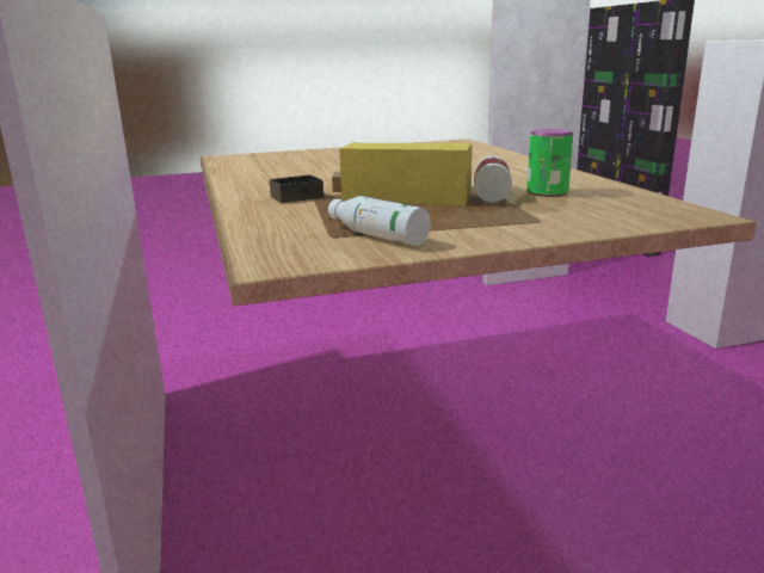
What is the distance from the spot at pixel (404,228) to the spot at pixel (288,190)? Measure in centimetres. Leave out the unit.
36
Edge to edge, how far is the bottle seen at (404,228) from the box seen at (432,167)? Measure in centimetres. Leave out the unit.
14
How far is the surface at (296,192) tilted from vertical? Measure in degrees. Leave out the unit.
0
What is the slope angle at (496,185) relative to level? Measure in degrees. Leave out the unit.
90
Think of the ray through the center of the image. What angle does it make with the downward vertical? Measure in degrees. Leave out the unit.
70
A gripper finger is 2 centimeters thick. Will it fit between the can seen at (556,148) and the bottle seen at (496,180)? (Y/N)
Y.
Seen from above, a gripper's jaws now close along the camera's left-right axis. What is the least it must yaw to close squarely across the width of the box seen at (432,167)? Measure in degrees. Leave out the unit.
75
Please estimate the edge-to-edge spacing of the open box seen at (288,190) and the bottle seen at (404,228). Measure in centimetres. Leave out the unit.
19
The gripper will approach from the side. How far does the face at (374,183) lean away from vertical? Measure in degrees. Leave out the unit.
0
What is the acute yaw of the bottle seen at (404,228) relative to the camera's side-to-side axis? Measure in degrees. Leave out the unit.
44
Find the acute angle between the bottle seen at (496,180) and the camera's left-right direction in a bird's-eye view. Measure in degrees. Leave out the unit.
82
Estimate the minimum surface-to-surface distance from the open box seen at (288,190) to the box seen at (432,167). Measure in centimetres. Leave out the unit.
4
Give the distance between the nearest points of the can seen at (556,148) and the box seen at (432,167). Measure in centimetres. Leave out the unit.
11
